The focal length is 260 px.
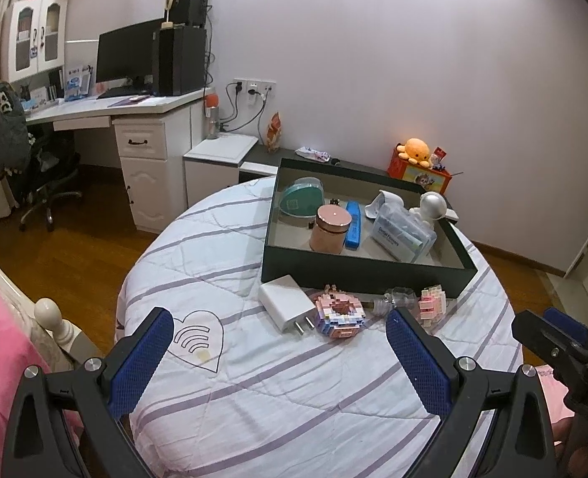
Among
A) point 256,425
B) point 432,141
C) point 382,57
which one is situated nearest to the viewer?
point 256,425

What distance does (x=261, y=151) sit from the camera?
1.370 meters

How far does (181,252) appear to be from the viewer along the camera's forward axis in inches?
11.50

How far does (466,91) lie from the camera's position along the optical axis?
41.87 inches

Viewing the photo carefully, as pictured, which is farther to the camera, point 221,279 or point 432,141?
point 432,141

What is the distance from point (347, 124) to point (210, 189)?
0.839 meters

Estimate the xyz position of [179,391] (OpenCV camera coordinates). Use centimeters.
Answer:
(-9.4, 13.0, 17.3)

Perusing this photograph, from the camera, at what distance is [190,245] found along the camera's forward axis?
0.304 metres

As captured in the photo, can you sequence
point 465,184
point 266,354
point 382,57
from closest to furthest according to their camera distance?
1. point 266,354
2. point 382,57
3. point 465,184

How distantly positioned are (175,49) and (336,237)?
1.189 metres

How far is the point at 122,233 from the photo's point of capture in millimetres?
1242

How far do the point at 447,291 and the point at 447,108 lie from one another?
1.378 m

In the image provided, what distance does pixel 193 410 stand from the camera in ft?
0.540

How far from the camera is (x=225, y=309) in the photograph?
9.71 inches

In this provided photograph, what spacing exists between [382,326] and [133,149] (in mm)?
1210

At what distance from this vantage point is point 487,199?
1446 millimetres

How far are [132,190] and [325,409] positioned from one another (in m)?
1.337

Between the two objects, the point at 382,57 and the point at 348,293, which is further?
the point at 382,57

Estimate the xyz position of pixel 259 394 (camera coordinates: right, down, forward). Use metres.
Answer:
(-0.027, 0.131, 0.188)

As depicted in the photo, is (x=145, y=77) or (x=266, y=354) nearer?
(x=266, y=354)

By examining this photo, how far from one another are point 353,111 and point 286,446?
146.3 cm

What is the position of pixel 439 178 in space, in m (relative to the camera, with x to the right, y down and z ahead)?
(0.804, -0.326, 1.218)

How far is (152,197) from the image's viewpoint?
114.6cm
